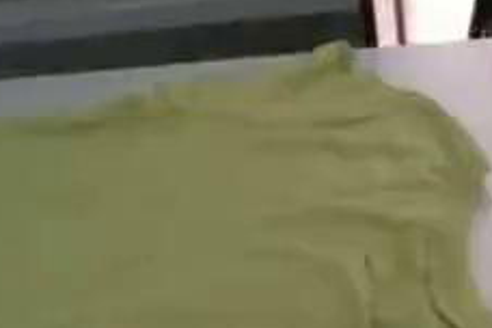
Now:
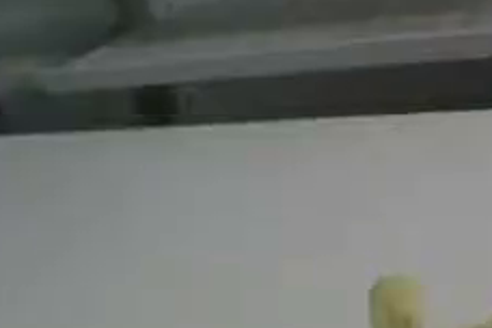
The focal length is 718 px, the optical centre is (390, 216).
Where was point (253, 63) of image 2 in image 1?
[32, 27]
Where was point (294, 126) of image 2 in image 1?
[25, 81]
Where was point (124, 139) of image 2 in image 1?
out of view
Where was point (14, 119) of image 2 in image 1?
out of view
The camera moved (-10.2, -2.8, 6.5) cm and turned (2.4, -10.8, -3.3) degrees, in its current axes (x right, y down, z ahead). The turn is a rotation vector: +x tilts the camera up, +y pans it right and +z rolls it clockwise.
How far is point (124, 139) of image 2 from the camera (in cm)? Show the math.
Same point in image 1: out of view, so can't triangulate
Depth ≈ 60.3 cm
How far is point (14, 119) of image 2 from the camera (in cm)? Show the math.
Same point in image 1: out of view, so can't triangulate
Depth ≈ 117.1 cm
